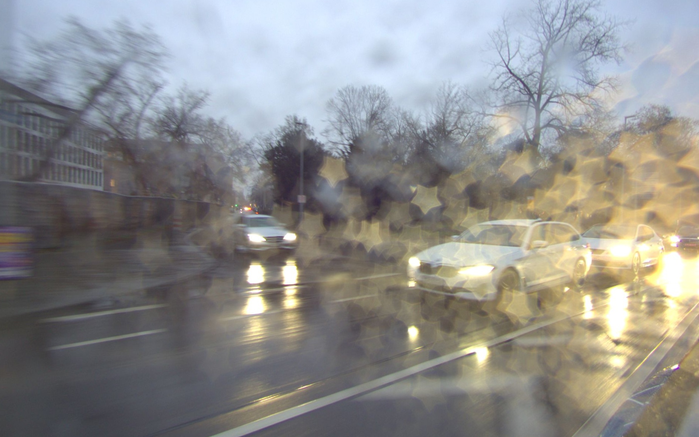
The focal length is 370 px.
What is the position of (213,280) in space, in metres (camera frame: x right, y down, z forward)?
(-3.16, 1.39, 8.52)

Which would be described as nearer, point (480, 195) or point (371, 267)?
point (371, 267)

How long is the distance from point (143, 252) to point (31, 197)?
12.1 ft

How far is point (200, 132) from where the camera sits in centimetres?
3367

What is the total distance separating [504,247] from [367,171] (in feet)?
84.9

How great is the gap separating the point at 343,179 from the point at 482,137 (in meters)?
14.6

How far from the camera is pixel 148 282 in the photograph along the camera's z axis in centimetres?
796

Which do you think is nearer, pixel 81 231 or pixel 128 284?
pixel 128 284

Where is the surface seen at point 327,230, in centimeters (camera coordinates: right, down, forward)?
(-174, 86, 2877)

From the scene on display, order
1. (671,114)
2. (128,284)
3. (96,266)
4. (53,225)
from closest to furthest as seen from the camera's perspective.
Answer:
(128,284)
(96,266)
(53,225)
(671,114)

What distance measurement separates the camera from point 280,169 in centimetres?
4336

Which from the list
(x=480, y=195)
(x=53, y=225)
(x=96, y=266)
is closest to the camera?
(x=96, y=266)

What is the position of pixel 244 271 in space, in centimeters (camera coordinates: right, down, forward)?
(-282, 136, 989)

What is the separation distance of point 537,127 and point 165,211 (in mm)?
34500

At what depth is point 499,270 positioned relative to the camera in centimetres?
617

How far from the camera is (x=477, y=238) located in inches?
259

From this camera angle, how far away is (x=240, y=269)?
33.6ft

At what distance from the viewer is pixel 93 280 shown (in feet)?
25.9

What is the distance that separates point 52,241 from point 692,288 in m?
17.9

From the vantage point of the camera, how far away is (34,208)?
11.8 m

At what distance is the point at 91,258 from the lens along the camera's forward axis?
1088cm

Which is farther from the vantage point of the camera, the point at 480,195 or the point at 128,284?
the point at 480,195

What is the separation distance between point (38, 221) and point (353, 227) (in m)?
20.2
